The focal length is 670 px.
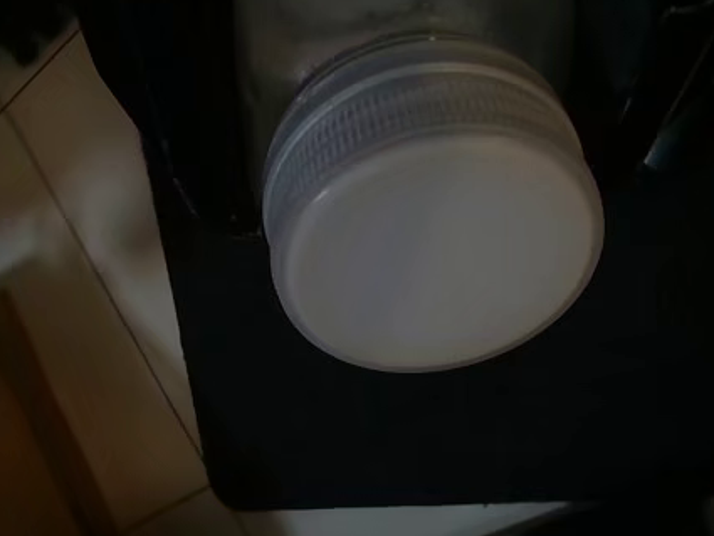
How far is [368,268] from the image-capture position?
6.8 cm

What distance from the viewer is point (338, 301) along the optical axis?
0.229 feet

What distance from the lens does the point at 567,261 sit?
0.226 ft

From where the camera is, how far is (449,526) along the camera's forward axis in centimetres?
75.8

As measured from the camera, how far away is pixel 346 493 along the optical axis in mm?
797

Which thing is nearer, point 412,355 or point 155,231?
point 412,355

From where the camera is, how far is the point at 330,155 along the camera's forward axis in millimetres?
63

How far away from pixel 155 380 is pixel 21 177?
0.348 m

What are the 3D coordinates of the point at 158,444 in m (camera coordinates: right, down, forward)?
(-0.268, 0.239, 0.877)

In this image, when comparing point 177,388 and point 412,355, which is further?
point 177,388

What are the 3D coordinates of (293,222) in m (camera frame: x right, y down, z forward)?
(-0.006, -0.004, 0.065)

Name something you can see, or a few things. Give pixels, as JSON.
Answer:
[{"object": "clear jar", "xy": [435, 242]}]

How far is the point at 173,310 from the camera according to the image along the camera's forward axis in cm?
85.8

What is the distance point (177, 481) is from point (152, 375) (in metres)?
0.147

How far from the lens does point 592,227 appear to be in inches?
2.64

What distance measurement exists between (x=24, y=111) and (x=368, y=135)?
3.247 ft
